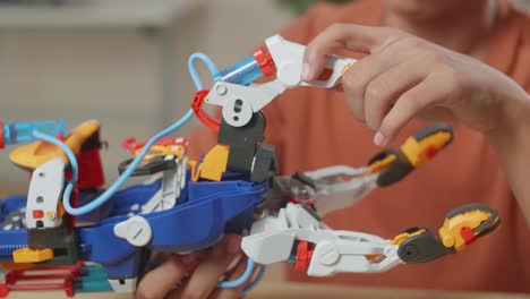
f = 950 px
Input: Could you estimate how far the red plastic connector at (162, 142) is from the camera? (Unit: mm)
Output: 683 mm
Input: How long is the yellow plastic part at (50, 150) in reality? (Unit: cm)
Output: 6.6 cm
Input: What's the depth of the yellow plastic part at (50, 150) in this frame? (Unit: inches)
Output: 26.9 in
